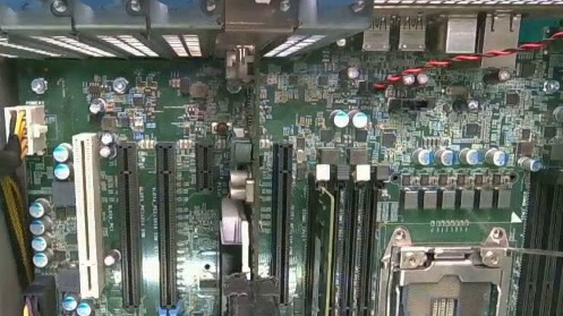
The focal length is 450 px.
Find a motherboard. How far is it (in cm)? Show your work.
Location: (181, 182)
Opposite edges: (30, 224), (533, 207)
Size in pixels = √((533 - 30)² + (224 - 207)²) = 503 px
Actual size ≈ 27.5 cm
Distance from the camera = focal length × actual size / size in pixels = 450 × 27.5 / 503 = 24.6 cm
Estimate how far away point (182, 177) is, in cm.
23.9
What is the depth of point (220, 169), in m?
0.239
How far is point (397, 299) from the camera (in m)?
0.251
